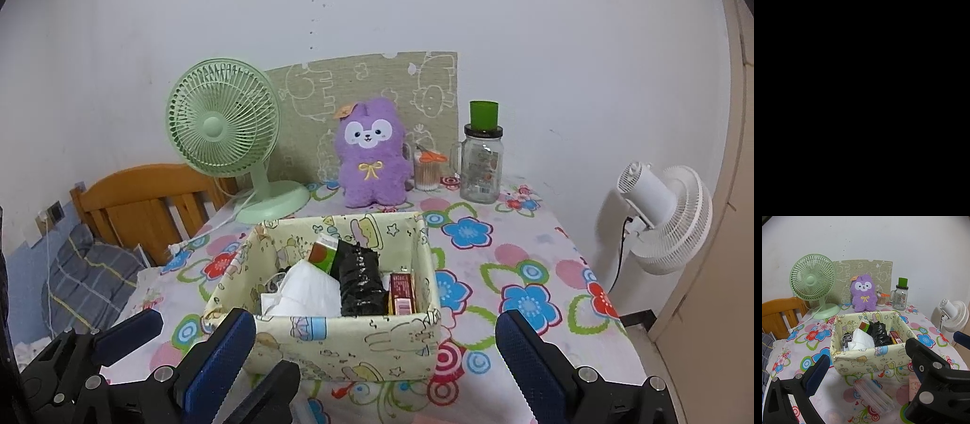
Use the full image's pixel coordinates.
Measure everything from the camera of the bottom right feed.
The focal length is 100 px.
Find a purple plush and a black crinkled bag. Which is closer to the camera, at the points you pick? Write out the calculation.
Purple plush: pixel (863, 295), depth ≈ 49.9 cm
Black crinkled bag: pixel (880, 334), depth ≈ 27.7 cm
Comparison: 27.7 < 49.9
Answer: black crinkled bag
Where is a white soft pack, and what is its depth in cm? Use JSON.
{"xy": [861, 341], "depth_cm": 25.0}
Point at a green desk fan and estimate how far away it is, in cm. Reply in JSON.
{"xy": [813, 283], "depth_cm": 32.7}
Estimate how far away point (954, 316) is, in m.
0.57
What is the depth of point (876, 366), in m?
0.22
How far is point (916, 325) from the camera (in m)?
0.44
